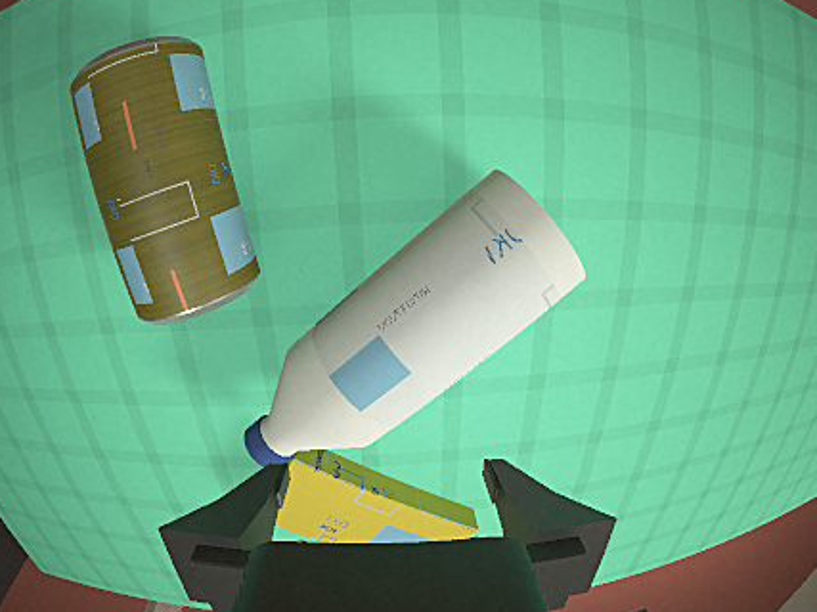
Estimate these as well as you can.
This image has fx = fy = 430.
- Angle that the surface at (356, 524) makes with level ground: 0 degrees
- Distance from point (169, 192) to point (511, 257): 13.9 centimeters
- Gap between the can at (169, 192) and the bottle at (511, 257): 3.6 centimeters
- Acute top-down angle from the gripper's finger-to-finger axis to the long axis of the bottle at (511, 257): 41 degrees
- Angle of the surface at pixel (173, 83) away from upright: 37 degrees
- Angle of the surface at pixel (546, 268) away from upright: 83 degrees
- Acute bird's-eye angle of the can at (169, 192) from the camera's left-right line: 79 degrees
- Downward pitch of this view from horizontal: 68 degrees
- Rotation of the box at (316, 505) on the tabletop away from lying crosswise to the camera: 33 degrees
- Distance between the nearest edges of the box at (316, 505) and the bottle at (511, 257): 0.9 centimeters
